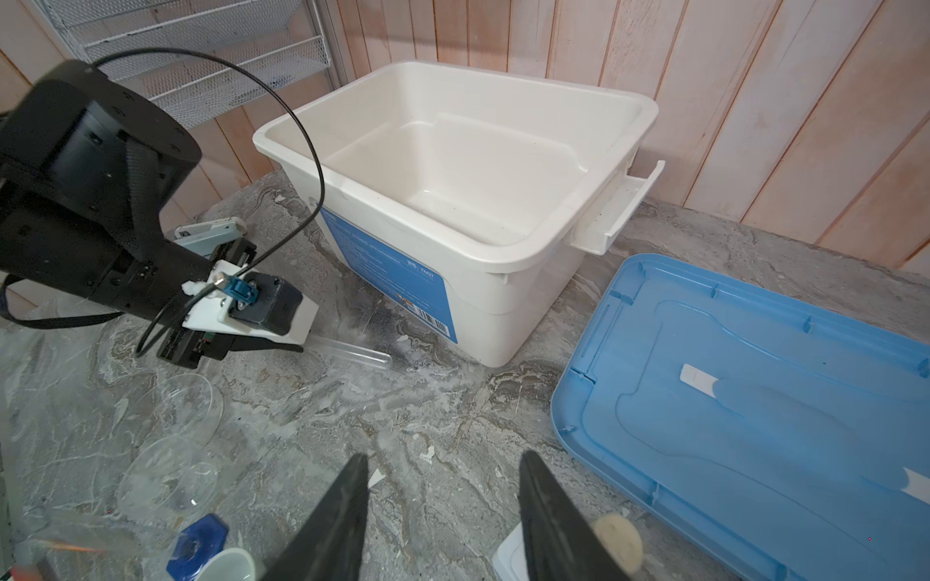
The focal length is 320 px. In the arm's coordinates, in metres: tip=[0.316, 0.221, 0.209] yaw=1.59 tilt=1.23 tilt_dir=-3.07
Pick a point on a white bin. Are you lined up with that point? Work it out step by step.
White bin: pixel (382, 206)
Going straight down, the gripper lands at: (472, 555)
Gap right in the picture ≈ -0.042 m
Gap up in the picture ≈ 0.162 m
Picture right, in the arm's axes = (cos(yaw), sin(yaw)) = (cos(1.59), sin(1.59)) = (-0.019, 1.000)
Picture up, in the arm's axes = (-sin(yaw), cos(yaw)) = (-1.000, -0.019)
Move = gap right * picture right + gap up * picture up = -0.042 * (-0.019, 1.000) + 0.162 * (-1.000, -0.019) = (-0.161, -0.045) m
Goal = tip + move = (0.316, 0.221) + (-0.161, -0.045) = (0.155, 0.176) m
Distance to move = sqrt((-0.161)^2 + (-0.045)^2) = 0.167 m
Lined up (within 0.02 m)? 0.167 >= 0.02, so no
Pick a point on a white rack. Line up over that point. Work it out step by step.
White rack: pixel (505, 560)
Going straight down, the gripper lands at: (472, 555)
Gap right in the picture ≈ 0.024 m
Gap up in the picture ≈ -0.003 m
Picture right, in the arm's axes = (cos(yaw), sin(yaw)) = (cos(1.59), sin(1.59)) = (-0.019, 1.000)
Picture up, in the arm's axes = (-sin(yaw), cos(yaw)) = (-1.000, -0.019)
Move = gap right * picture right + gap up * picture up = 0.024 * (-0.019, 1.000) + (-0.003) * (-1.000, -0.019) = (0.003, 0.024) m
Goal = tip + move = (0.316, 0.221) + (0.003, 0.024) = (0.319, 0.245) m
Distance to move = sqrt(0.003^2 + 0.024^2) = 0.024 m
Lined up already (within 0.02 m)? 0.024 >= 0.02, so no
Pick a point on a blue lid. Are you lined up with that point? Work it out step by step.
Blue lid: pixel (755, 403)
Going straight down, the gripper lands at: (472, 555)
Gap right in the picture ≈ 0.245 m
Gap up in the picture ≈ 0.090 m
Picture right, in the arm's axes = (cos(yaw), sin(yaw)) = (cos(1.59), sin(1.59)) = (-0.019, 1.000)
Picture up, in the arm's axes = (-sin(yaw), cos(yaw)) = (-1.000, -0.019)
Move = gap right * picture right + gap up * picture up = 0.245 * (-0.019, 1.000) + 0.090 * (-1.000, -0.019) = (-0.095, 0.243) m
Goal = tip + move = (0.316, 0.221) + (-0.095, 0.243) = (0.221, 0.464) m
Distance to move = sqrt((-0.095)^2 + 0.243^2) = 0.261 m
Lined up (within 0.02 m)? 0.261 >= 0.02, so no
